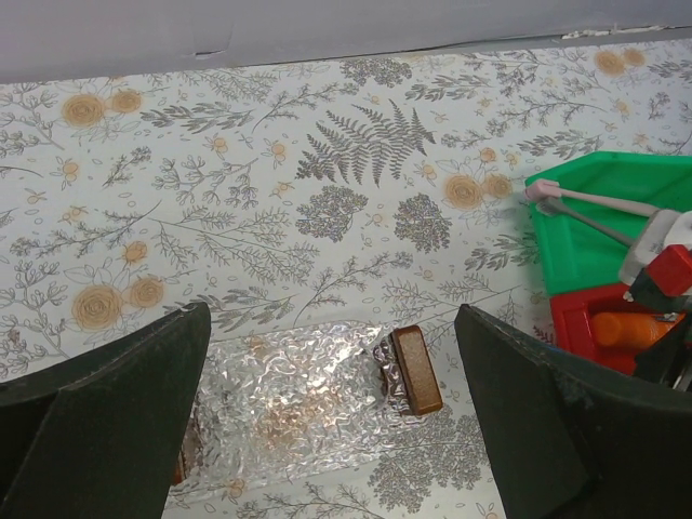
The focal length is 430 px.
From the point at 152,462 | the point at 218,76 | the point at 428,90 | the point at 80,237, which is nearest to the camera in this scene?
the point at 152,462

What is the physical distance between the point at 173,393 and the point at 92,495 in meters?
0.039

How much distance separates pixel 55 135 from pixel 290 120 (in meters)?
0.226

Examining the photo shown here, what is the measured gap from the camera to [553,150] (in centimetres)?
46.9

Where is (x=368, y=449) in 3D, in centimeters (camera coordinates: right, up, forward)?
(2.5, -15.1, 34.4)

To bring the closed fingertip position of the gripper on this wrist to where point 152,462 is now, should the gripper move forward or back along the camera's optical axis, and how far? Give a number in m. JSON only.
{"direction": "back", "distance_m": 0.044}

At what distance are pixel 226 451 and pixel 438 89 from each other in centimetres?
42.5

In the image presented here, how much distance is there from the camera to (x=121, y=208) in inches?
15.19

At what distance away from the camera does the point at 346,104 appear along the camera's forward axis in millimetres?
455

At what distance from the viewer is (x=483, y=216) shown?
430mm

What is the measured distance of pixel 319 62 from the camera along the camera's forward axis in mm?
469

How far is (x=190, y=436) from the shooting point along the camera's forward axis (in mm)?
330

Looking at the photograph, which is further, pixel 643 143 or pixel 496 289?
pixel 643 143

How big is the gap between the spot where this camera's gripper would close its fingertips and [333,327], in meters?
0.227

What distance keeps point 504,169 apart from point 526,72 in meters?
0.145

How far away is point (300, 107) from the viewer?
44.6cm

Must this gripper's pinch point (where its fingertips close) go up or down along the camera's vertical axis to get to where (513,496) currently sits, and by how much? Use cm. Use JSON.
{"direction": "down", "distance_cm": 4.0}

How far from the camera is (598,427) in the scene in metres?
0.070

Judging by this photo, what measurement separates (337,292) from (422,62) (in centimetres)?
29.6

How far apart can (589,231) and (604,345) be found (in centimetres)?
14.0

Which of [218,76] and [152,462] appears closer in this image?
[152,462]

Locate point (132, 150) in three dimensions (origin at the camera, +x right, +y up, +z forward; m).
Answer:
(-0.198, 0.109, 0.406)

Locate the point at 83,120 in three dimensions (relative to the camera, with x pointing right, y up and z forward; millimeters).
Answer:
(-248, 140, 410)

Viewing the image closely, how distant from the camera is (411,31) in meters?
0.491

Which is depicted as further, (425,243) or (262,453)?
(425,243)

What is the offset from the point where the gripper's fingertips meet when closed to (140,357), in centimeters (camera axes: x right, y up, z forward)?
(-4.5, -0.4, -5.1)

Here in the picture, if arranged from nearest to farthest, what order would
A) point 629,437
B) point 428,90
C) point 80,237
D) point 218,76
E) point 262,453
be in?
point 629,437 → point 262,453 → point 80,237 → point 218,76 → point 428,90
